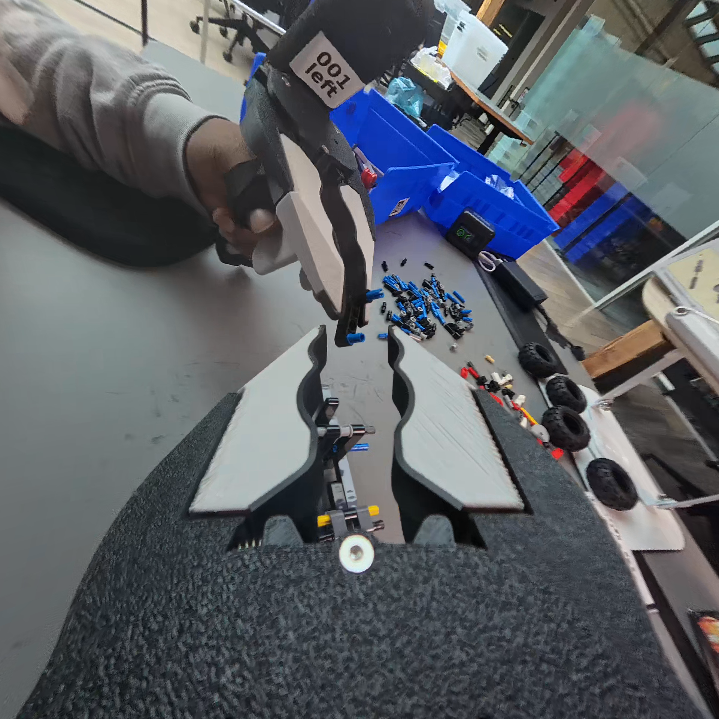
The distance from the camera to the spot at pixel (242, 487) comes out to 7 cm.
The estimated depth of the spot at pixel (58, 302) from the camera is 20 cm.
Measured from the camera, the chassis seen at (336, 467) is 19 cm away.
The straight-line distance between the chassis seen at (336, 467) and the spot at pixel (85, 330) is 18 cm.
Between the spot at pixel (673, 150) and the spot at pixel (113, 37), the one closer to the camera is the spot at pixel (113, 37).
